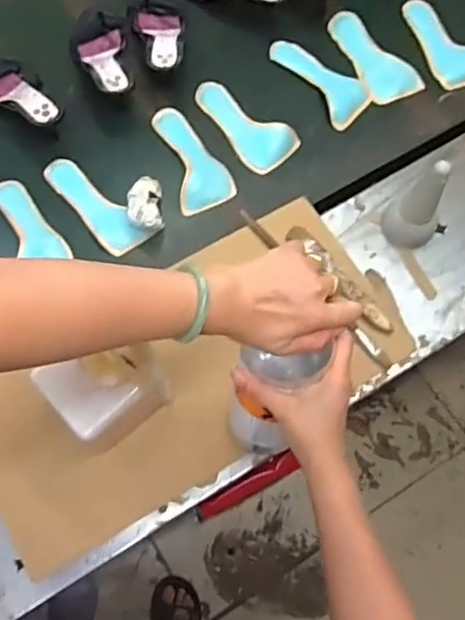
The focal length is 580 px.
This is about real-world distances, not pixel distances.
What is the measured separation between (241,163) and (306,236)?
6.33 inches

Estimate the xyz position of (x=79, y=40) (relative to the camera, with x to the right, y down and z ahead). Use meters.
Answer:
(-0.238, -0.418, 0.905)

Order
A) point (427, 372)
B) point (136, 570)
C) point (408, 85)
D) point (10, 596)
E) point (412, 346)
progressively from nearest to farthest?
point (10, 596), point (412, 346), point (408, 85), point (136, 570), point (427, 372)

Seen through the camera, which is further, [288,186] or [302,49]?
[302,49]

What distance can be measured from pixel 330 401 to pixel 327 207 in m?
0.363

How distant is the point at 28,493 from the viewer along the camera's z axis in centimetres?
62.9

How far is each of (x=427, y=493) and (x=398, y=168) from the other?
906mm

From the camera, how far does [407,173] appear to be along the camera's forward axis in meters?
0.823

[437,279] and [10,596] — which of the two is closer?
[10,596]

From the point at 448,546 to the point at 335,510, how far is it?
105.5cm

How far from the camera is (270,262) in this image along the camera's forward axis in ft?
1.531

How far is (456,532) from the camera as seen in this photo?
1.402 meters

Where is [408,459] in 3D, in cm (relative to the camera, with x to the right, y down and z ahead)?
(43.0, 36.8, 145.6)

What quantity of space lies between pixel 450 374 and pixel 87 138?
1.141 metres

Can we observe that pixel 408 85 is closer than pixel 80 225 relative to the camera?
No

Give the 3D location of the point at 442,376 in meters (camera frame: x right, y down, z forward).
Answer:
(0.546, 0.176, 1.562)

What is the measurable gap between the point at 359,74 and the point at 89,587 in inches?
45.42

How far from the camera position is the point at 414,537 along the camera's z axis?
1.398 meters

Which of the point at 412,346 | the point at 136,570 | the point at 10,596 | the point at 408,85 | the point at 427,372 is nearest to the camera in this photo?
the point at 10,596

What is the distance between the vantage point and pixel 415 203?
735 mm

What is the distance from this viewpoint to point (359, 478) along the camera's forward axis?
1435mm

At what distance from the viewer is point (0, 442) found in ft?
2.120

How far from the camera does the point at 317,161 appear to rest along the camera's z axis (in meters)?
0.842
